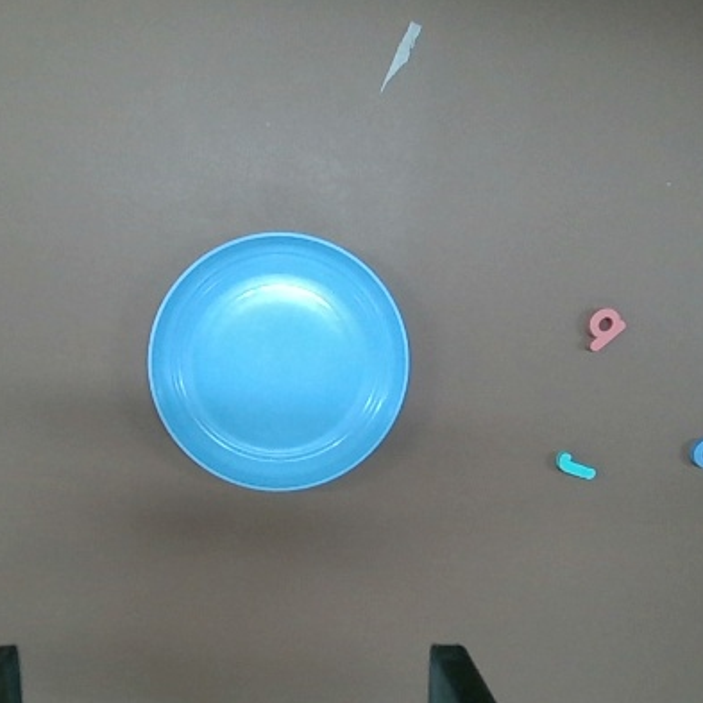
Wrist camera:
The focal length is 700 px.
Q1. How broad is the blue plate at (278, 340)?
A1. The breadth of the blue plate at (278, 340) is about 19.6 cm.

